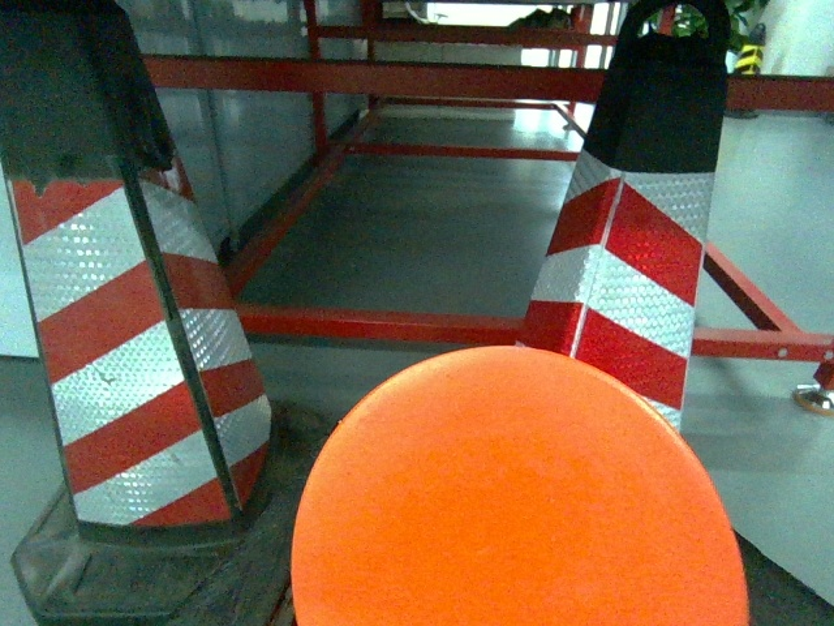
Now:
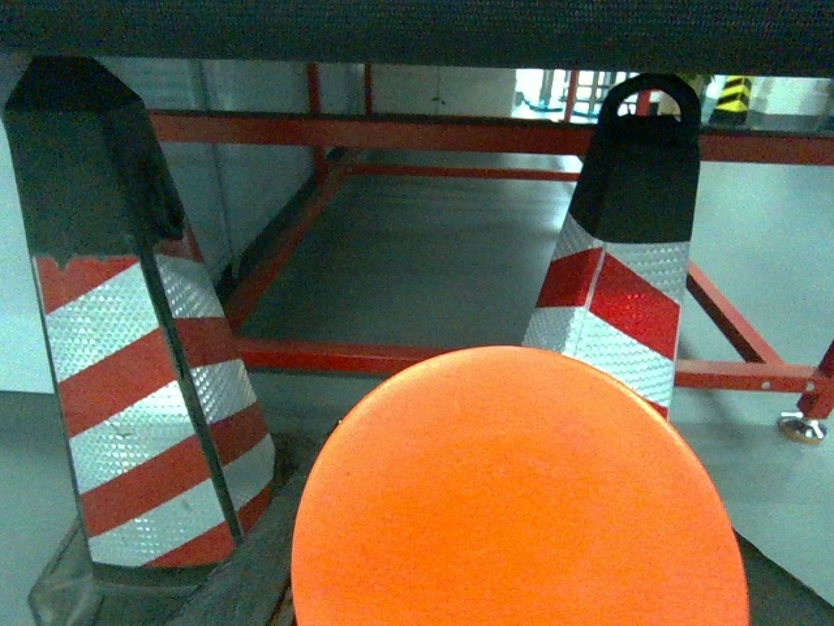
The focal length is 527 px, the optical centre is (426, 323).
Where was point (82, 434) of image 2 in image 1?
[65, 380]
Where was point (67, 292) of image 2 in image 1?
[45, 220]
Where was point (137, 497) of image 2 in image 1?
[124, 449]
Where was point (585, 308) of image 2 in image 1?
[601, 245]
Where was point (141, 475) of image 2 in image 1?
[127, 425]
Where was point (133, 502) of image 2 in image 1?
[120, 455]
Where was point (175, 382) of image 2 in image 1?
[163, 323]
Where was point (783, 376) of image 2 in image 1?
[801, 344]
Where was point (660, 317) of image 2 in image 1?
[680, 256]
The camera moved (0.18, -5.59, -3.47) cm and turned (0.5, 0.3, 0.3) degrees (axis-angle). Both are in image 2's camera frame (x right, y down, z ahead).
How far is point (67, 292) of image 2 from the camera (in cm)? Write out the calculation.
Match in image 1: (45, 220)
Lens distortion: small
Without the rotation = (45, 220) rotated by (-0.5, -0.3, -0.3) degrees = (41, 226)
Parallax in y = 226 - 292 = -66 px
Pixels from centre = 226 - 323 = -97 px
Depth = (focal length × move down - pixels from centre × move ahead) / parallax = (527 × (-5.59) - (-97) × (-3.47)) / (-66) = (-2945.93 - 336.59) / (-66) = -3282.52 / (-66) = 49.7 cm
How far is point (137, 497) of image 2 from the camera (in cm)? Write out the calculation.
Match in image 1: (124, 449)
Lens distortion: small
Without the rotation = (124, 449) rotated by (-0.5, -0.3, -0.3) degrees = (120, 456)
Parallax in y = 456 - 497 = -41 px
Pixels from centre = 456 - 323 = 133 px
Depth = (focal length × move down - pixels from centre × move ahead) / parallax = (527 × (-5.59) - 133 × (-3.47)) / (-41) = (-2945.93 - (-461.51)) / (-41) = -2484.42 / (-41) = 60.6 cm
